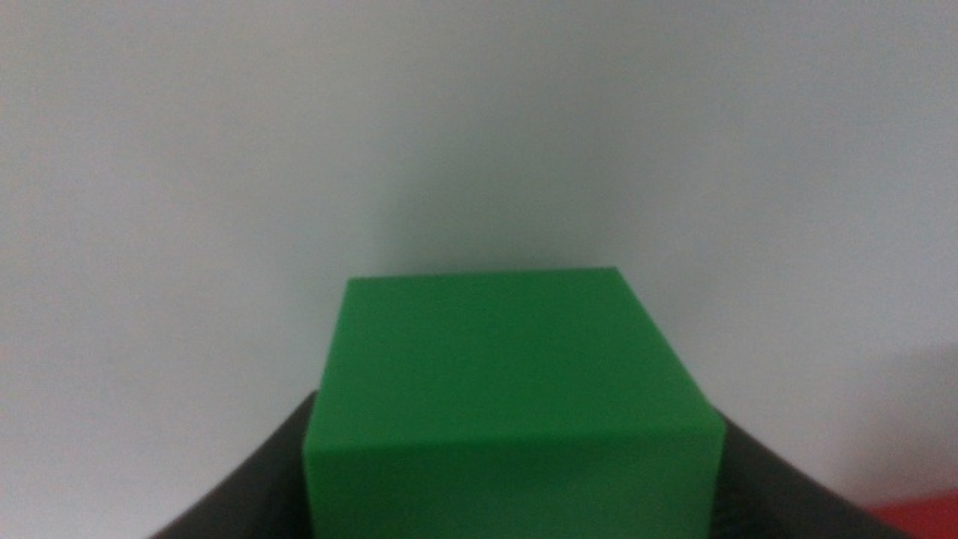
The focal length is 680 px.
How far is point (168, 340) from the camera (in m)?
0.14
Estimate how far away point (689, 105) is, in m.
0.14
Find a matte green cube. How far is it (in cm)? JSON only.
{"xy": [514, 421], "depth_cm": 9.1}
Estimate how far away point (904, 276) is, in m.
0.16
